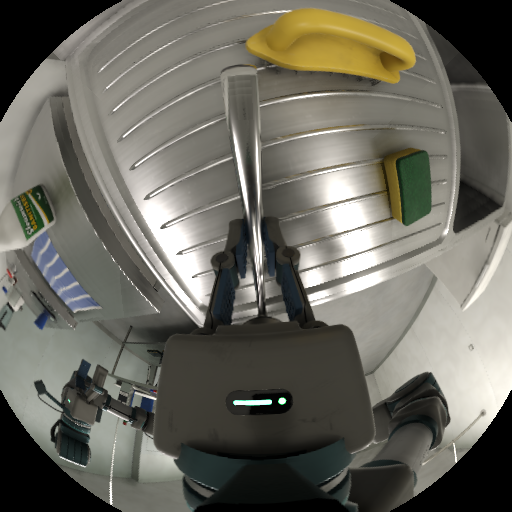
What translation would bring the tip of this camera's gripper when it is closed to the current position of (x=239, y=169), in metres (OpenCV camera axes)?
(-0.010, -0.042, -0.037)

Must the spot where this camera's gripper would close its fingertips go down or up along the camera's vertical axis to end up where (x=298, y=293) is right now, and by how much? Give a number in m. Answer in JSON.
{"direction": "down", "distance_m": 0.031}

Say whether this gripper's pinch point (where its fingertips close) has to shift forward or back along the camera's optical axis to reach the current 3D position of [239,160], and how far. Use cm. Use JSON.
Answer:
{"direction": "back", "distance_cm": 4.1}

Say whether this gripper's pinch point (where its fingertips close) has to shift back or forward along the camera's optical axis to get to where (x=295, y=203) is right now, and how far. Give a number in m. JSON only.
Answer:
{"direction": "forward", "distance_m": 0.058}

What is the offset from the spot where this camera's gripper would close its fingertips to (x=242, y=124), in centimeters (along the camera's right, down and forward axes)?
(-0.7, -6.1, -5.8)

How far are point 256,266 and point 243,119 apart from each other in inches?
4.85

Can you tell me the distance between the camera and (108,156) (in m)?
0.138

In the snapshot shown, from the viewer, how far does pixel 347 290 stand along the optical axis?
273 mm

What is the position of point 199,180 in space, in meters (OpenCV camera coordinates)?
(-0.063, -0.084, 0.175)

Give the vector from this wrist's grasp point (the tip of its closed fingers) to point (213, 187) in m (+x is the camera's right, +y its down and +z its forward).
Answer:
(-0.047, -0.064, 0.045)

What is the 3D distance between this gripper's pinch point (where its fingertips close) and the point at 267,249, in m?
0.021

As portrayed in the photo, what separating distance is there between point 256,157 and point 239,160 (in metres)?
0.011

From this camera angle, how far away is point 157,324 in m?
1.912

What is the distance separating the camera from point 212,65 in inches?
3.82

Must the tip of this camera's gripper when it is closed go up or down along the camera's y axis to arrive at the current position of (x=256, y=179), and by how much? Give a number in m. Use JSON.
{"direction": "up", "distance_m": 0.037}

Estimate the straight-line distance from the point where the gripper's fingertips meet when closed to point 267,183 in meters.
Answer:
0.080

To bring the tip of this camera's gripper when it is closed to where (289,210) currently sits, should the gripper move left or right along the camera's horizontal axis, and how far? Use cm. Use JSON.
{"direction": "right", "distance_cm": 4.0}

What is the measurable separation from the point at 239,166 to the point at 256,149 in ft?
0.050

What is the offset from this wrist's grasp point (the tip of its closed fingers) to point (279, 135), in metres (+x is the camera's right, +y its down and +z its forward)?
(0.025, -0.112, 0.013)

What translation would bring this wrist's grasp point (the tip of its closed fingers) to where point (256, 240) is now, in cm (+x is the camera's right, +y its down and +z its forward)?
(0.1, 0.0, 0.5)
